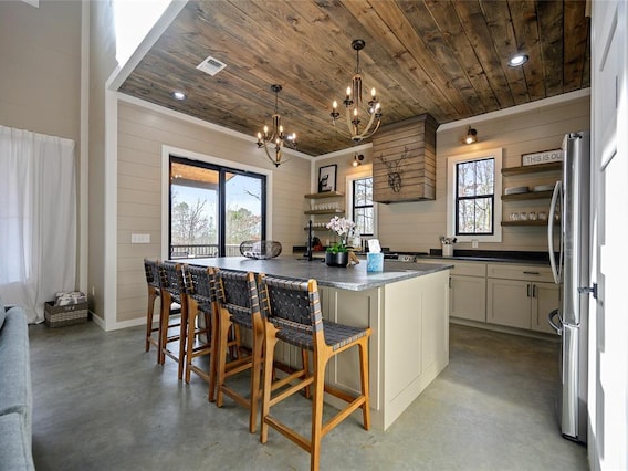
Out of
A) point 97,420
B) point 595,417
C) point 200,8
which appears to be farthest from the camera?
point 200,8

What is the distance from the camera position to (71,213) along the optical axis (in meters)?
4.35

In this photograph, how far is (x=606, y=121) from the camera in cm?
129

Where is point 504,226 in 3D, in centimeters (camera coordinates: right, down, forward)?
(265, -13, 399)

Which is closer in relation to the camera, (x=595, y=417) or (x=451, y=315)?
(x=595, y=417)

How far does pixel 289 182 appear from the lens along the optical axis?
605 cm

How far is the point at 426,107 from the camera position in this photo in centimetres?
411

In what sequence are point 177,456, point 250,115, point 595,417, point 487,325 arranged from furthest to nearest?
point 250,115 > point 487,325 > point 177,456 > point 595,417

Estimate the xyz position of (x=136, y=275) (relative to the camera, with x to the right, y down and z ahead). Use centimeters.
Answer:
(-238, 55, 415)

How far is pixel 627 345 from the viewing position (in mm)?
853

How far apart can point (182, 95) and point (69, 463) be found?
12.6ft

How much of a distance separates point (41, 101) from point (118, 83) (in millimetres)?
1419

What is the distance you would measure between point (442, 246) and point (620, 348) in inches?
147

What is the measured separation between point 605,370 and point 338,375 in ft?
4.65

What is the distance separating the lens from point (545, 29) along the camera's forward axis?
2.51 metres

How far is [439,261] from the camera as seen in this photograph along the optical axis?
421 cm

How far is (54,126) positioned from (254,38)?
11.1 feet

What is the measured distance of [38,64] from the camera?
13.8 ft

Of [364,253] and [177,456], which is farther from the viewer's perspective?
[364,253]

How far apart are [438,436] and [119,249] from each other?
4076 millimetres

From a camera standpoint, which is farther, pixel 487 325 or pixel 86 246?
pixel 86 246

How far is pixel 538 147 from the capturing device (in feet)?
12.4

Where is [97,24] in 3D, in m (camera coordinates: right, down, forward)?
(-3.02, -2.96, 4.36)
